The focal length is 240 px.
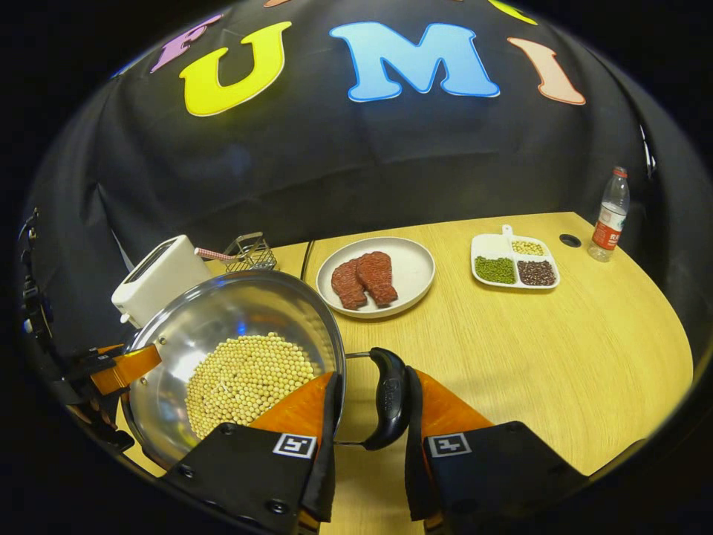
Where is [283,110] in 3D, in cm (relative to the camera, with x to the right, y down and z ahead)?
(-17.4, -40.9, 41.7)

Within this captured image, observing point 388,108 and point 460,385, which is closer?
point 460,385

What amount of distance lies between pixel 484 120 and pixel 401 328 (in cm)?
54.5

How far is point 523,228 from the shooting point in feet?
1.54

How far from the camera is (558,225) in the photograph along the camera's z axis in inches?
17.47

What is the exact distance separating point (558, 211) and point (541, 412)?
63.9cm

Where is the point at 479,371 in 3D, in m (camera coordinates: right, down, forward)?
(0.150, 0.146, 0.240)

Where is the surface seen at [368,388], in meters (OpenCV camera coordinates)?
(0.012, 0.165, 0.253)

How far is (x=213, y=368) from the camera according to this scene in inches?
8.29

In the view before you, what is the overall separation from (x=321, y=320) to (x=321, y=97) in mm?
525

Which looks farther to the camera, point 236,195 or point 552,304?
point 236,195

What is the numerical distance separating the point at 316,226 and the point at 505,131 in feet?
1.86

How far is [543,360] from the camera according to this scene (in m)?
0.21

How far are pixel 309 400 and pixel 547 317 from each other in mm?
349

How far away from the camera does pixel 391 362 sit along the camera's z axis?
12.6 centimetres

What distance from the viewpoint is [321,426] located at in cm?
7.9

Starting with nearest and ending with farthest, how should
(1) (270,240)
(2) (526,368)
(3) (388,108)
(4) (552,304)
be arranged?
1. (2) (526,368)
2. (4) (552,304)
3. (3) (388,108)
4. (1) (270,240)

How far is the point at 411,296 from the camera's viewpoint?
0.38m

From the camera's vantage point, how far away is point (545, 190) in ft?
1.54

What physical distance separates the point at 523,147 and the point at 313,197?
0.56 metres

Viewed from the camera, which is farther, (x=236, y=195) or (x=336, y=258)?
(x=236, y=195)

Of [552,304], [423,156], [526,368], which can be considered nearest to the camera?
[526,368]

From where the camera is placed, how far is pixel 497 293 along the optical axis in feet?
1.10
